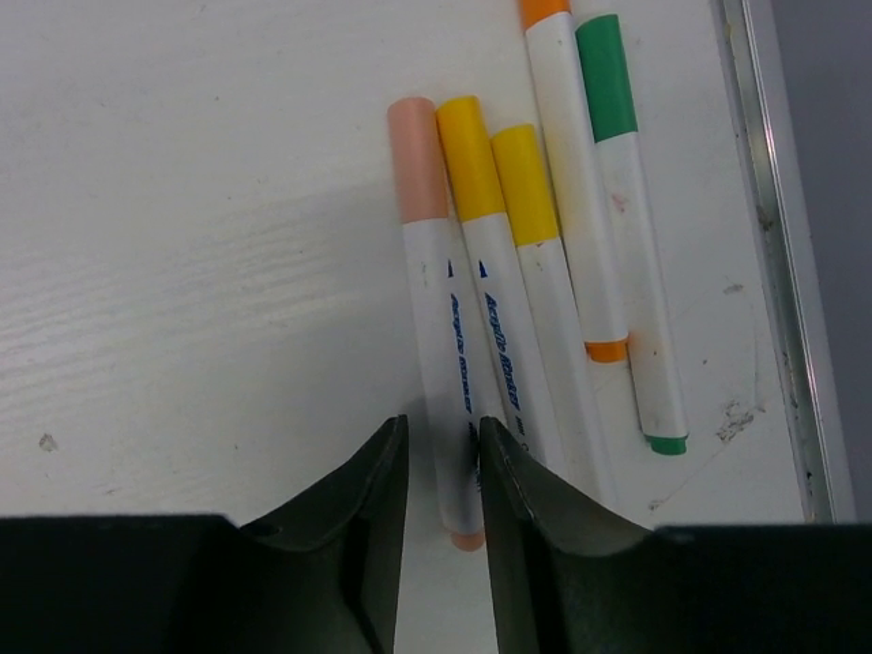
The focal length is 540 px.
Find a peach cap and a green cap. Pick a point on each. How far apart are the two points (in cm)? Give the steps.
Peach cap: at (416, 157), depth: about 13.5 cm
Green cap: at (605, 75), depth: about 13.8 cm
Gap in the image plane: about 5.4 cm
Depth gap = 13.8 - 13.5 = 0.3 cm
Straight-line distance = sqrt(gap in the image plane^2 + depth gap^2) = sqrt(5.4^2 + 0.3^2) = 5.4 cm
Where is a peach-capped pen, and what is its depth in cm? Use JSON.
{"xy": [447, 341], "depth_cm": 14.3}
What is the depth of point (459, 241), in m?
0.145
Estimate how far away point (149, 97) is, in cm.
13.2
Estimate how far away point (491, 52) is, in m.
0.143
